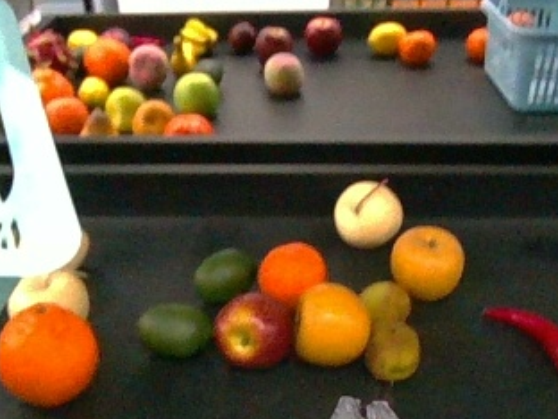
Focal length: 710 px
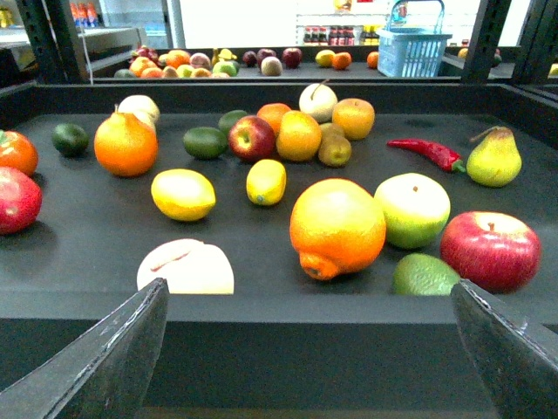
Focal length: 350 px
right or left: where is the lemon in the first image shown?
right

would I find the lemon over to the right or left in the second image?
left

